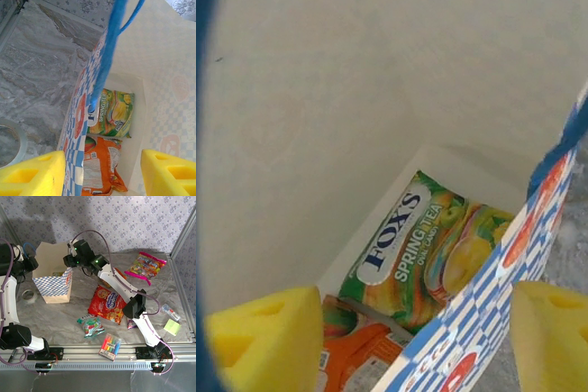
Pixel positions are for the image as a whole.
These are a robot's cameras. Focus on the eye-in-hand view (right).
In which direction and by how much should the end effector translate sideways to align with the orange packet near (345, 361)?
5 centimetres to the left, roughly.

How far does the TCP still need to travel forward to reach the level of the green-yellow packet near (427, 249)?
22 centimetres.

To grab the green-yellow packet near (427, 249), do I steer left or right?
Right, no doubt.

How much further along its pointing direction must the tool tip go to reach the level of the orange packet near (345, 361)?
About 14 centimetres along the axis.

